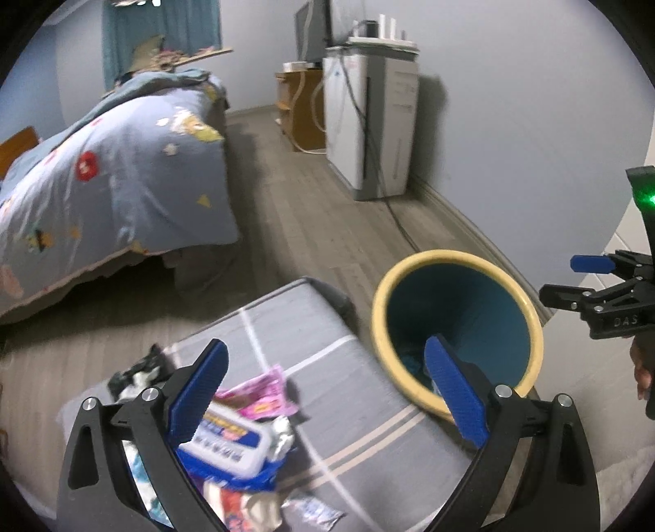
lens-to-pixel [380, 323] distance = 11.3 inches.
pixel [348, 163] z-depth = 36.8 inches.
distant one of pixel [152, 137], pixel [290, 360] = Pixel [152, 137].
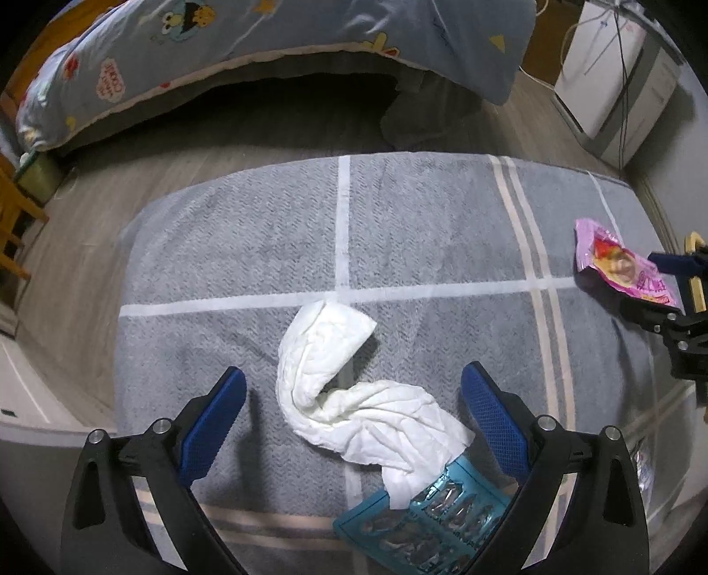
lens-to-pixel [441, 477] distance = 3.9 inches.
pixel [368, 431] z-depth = 3.9 inches.
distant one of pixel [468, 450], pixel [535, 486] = Pixel [468, 450].
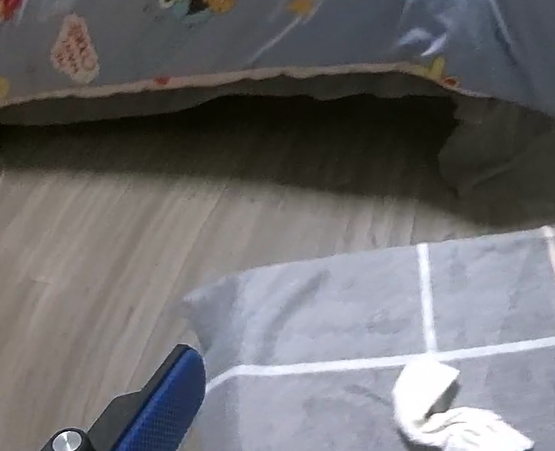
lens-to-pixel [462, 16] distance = 19.7 inches.
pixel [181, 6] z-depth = 27.1 inches.
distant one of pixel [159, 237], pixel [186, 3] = Pixel [159, 237].
